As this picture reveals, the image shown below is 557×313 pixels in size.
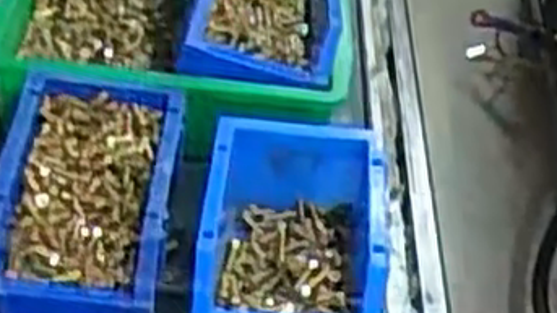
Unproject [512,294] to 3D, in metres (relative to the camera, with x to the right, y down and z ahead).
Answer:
(0.158, 0.093, 0.723)

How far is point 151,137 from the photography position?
68.4cm

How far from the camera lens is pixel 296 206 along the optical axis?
2.345 ft

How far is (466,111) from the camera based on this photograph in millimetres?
885

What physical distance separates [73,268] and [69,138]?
9.7 cm

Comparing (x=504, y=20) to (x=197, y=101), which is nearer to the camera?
(x=197, y=101)

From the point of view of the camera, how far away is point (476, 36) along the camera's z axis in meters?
0.908

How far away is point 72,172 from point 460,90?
0.365 m

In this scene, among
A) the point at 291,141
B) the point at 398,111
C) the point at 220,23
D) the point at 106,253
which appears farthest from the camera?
the point at 398,111

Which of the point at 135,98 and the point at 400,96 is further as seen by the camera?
the point at 400,96

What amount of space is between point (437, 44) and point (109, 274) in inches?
16.39

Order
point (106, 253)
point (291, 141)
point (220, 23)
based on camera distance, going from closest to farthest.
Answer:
point (106, 253), point (291, 141), point (220, 23)

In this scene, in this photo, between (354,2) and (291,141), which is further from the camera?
(354,2)

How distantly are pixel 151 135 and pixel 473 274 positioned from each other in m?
0.250

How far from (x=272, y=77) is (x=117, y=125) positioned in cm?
11.0

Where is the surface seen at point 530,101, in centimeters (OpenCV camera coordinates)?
(20.4, -4.5, 86.8)

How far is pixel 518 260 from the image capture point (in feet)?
2.471

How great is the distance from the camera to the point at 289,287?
667 millimetres

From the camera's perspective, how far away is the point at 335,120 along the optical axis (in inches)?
28.34

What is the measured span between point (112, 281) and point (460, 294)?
0.249 metres

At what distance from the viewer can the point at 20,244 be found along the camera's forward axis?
2.061 ft

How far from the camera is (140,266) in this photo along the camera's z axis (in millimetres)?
618

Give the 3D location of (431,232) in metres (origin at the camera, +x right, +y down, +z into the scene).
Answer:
(0.111, 0.055, 0.780)
